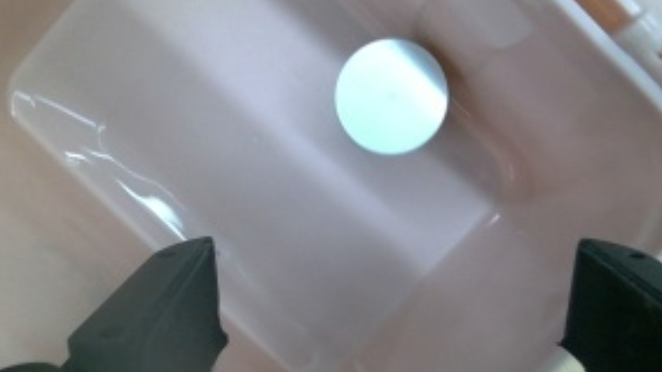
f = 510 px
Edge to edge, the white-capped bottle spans 4.0 cm.
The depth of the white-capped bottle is 18.0 cm.
